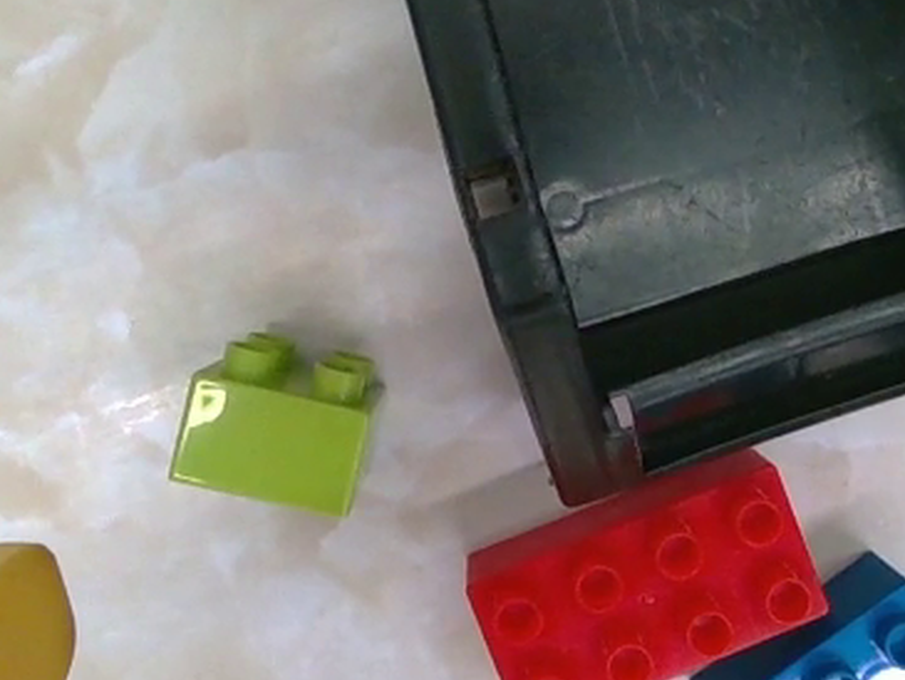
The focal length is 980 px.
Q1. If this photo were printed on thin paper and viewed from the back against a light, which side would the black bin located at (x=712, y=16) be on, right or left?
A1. left

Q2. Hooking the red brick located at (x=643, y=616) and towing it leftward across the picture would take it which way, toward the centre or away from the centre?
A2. toward the centre

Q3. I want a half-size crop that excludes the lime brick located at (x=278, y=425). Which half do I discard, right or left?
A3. left

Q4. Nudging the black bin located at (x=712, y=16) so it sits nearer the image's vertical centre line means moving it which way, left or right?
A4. left

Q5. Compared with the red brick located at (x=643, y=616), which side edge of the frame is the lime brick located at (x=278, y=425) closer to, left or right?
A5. left

